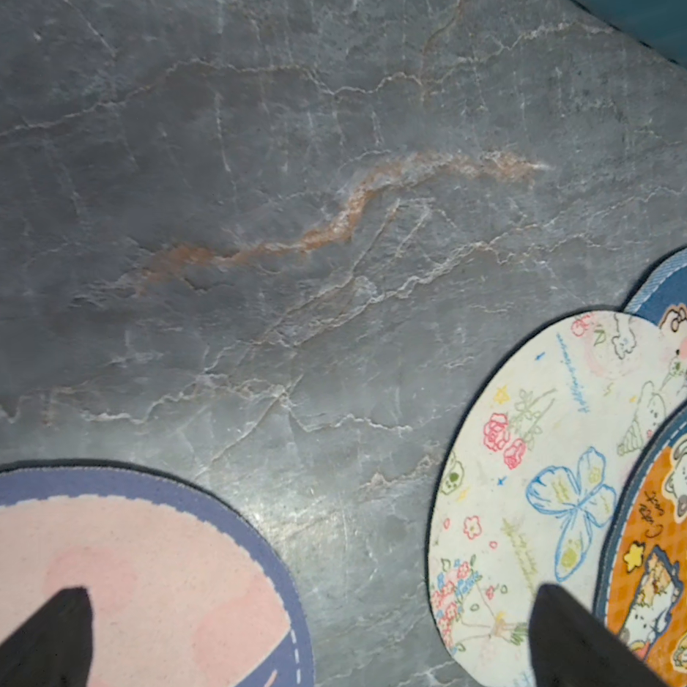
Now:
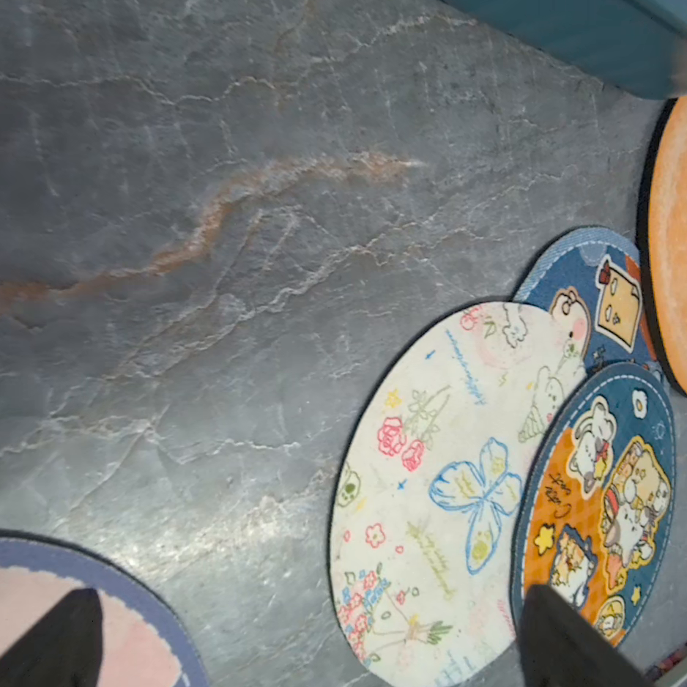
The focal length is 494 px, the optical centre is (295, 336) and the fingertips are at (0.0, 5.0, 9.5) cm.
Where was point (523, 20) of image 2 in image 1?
[663, 27]
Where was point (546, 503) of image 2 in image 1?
[638, 520]
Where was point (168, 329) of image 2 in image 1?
[308, 303]
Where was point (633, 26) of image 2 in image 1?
out of view
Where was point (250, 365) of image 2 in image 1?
[375, 346]
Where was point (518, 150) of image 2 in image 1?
[642, 161]
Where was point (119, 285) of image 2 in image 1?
[272, 258]
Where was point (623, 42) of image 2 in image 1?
out of view
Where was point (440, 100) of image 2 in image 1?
[571, 106]
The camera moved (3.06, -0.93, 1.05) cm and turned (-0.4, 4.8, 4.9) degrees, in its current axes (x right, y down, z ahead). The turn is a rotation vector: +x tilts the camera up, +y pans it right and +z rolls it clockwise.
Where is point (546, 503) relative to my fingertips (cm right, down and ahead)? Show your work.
Same point in image 1: (638, 520)
Lens distortion: small
Without the rotation = (638, 520) rotated by (0.4, -4.8, -4.9) degrees = (592, 480)
Shift in x = 592 - 546 = 46 px
Pixels from centre = 592 - 295 = 297 px
Depth = (focal length · move right - pixels from centre · move ahead) / shift = (494 · 3.06 - 297 · 1.05) / 46 = (1511.64 - 311.85) / 46 = 1199.79 / 46 = 26.1 cm
Right of the camera ≈ 13.2 cm
Down from the camera ≈ 8.2 cm
Offset = (right, down, depth) - fingertips = (13.2, 8.2, 26.1) - (0.0, 5.0, 9.5) = (13.2, 3.2, 16.6) cm
If I closed now, would that point be between the fingertips? no
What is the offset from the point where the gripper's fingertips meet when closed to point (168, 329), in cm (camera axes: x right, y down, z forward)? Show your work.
Same point in image 1: (308, 303)
Lens distortion: small
Without the rotation = (308, 303) rotated by (0.4, -4.8, -4.9) degrees = (264, 300)
Shift in x = 264 - 168 = 96 px
Pixels from centre = 264 - 295 = -31 px
Depth = (focal length · move right - pixels from centre · move ahead) / shift = (494 · 3.06 - (-31) · 1.05) / 96 = (1511.64 - (-32.55)) / 96 = 1544.19 / 96 = 16.1 cm
Right of the camera = (x - centre x) · depth / focal length = (168 - 295) · 16.1 / 494 = -4.1 cm
Down from the camera = (y - centre y) · depth / focal length = (329 - 336) · 16.1 / 494 = -0.2 cm
Offset = (right, down, depth) - fingertips = (-4.1, -0.2, 16.1) - (0.0, 5.0, 9.5) = (-4.1, -5.2, 6.6) cm
If I closed now, would that point be between the fingertips? no
